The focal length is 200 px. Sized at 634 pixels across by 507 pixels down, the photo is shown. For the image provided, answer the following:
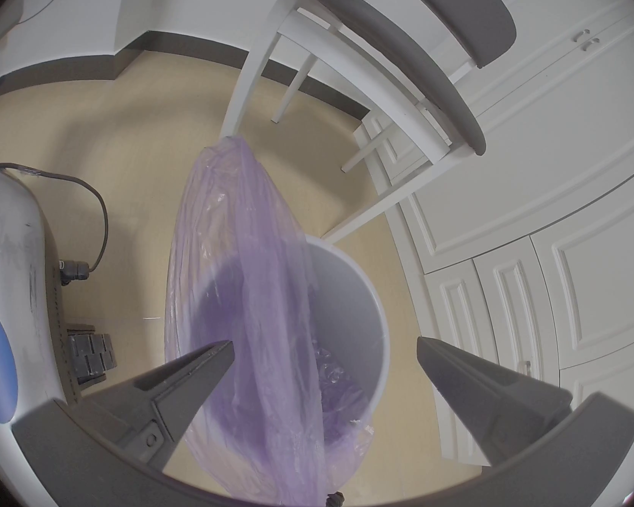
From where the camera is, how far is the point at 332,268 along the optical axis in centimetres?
25.1

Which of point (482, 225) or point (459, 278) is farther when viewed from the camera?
point (459, 278)

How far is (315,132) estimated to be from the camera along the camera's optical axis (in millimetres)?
742

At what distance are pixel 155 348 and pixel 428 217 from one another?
31.97 inches

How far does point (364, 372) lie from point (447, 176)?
0.65 meters

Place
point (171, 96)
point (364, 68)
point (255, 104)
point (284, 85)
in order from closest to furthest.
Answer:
1. point (364, 68)
2. point (171, 96)
3. point (255, 104)
4. point (284, 85)

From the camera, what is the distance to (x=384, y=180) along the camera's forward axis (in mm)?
782

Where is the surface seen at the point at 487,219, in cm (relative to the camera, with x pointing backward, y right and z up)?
(-45.9, 50.3, 9.6)

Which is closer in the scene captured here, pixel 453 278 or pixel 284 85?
pixel 453 278

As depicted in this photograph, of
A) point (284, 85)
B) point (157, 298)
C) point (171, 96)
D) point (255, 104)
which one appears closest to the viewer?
point (157, 298)

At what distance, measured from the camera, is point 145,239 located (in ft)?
1.00

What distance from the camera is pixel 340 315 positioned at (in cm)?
28.2

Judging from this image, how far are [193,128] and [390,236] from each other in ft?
2.54

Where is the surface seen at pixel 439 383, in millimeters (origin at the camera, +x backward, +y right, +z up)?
(-68, 53, -57)

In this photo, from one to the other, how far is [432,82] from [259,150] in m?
0.50

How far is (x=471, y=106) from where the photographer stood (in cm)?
44.0

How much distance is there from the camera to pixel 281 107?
578mm

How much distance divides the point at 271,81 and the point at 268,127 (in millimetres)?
412

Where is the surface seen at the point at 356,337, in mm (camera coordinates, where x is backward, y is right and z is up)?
(-259, 55, -116)

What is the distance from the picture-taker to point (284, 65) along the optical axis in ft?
2.25

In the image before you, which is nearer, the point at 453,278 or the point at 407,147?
the point at 453,278

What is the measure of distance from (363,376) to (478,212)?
22.57 inches

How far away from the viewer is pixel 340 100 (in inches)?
36.15
